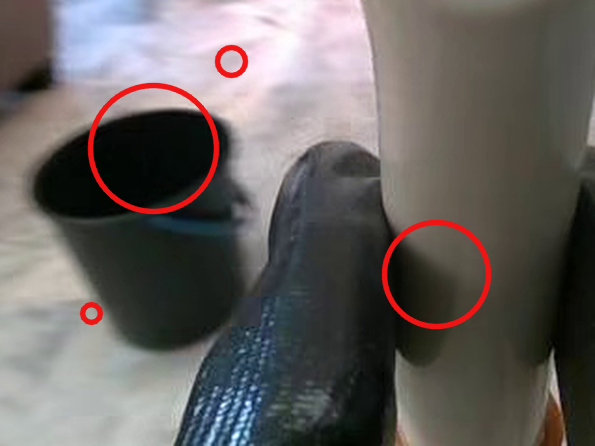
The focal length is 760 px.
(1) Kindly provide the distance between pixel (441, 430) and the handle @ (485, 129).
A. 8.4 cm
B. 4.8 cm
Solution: B
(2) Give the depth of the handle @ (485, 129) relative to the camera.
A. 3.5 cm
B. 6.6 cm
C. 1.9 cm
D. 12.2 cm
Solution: B
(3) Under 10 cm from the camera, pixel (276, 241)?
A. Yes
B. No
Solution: A
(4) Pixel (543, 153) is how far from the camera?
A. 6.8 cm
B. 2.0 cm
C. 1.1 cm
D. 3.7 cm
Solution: A
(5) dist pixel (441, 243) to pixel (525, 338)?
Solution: 1.9 cm
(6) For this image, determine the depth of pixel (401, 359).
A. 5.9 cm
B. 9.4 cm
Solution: B
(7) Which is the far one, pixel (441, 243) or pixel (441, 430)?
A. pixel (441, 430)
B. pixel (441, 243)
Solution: A
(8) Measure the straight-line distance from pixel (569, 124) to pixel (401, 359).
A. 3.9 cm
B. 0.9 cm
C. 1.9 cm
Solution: A
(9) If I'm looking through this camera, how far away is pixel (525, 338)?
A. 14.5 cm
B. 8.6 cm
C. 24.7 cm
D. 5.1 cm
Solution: B
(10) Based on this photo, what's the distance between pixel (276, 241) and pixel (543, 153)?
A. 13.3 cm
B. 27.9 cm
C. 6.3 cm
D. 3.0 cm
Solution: D
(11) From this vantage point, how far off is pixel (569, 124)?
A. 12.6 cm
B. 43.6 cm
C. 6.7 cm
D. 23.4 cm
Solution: C
